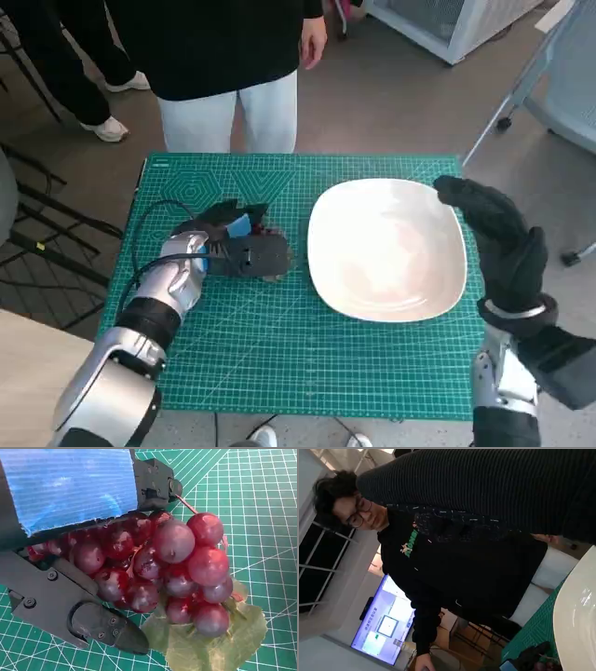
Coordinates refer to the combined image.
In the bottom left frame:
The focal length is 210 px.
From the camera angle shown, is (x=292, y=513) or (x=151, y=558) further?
(x=292, y=513)

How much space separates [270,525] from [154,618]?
0.364ft

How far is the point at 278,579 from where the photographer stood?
0.132 m

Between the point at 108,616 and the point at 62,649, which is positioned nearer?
the point at 108,616

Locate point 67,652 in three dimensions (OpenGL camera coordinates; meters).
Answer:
(-0.051, -0.058, -0.129)

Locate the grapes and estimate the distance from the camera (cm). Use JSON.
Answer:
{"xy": [178, 571], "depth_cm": 10.2}

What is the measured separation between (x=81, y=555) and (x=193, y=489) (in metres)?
0.131

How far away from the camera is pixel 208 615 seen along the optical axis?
0.100m

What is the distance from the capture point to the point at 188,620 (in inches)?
4.33

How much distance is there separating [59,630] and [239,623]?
85mm

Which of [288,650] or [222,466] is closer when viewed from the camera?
[288,650]

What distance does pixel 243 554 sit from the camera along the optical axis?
145 mm

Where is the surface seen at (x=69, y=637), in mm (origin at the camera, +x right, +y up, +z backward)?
(-32, -31, -82)

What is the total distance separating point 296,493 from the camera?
169mm

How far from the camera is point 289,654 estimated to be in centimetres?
11.0

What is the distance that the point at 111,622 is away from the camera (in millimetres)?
92

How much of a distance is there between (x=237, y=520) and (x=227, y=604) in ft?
0.256

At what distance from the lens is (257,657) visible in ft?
0.366
